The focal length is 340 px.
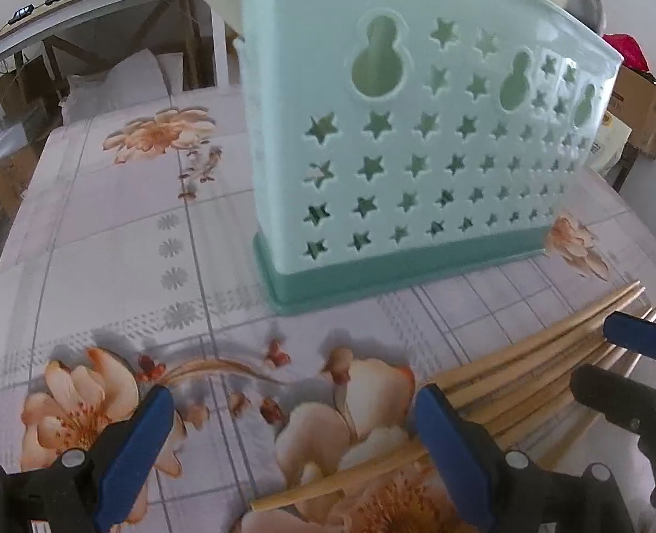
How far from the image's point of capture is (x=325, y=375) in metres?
0.125

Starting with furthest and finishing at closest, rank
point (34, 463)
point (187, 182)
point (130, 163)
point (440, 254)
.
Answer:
point (130, 163), point (187, 182), point (440, 254), point (34, 463)

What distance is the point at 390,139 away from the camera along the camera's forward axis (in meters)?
0.100

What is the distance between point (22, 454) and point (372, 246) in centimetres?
17.7

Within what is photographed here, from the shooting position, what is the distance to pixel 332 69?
7.7cm

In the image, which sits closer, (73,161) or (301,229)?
(301,229)

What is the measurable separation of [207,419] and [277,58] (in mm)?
118

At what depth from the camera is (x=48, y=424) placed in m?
0.092

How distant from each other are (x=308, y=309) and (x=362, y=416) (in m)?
0.052

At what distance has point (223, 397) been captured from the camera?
0.114m

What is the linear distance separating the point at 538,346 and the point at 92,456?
7.21 inches

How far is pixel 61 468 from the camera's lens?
0.050 meters

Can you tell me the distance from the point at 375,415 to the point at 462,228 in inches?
3.60

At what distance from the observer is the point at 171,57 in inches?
41.68

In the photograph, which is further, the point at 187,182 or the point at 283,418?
the point at 187,182

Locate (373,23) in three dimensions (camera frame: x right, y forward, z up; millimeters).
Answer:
(14, 70, 64)

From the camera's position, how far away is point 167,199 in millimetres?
199

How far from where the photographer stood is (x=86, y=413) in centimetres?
9.9

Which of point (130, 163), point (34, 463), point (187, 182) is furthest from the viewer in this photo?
point (130, 163)

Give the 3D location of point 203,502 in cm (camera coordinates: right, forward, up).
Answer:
(-4.0, 8.6, -7.8)

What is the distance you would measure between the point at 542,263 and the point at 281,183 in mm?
177

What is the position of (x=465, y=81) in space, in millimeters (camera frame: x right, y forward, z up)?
(46, 91, 61)

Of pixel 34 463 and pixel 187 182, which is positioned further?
pixel 187 182
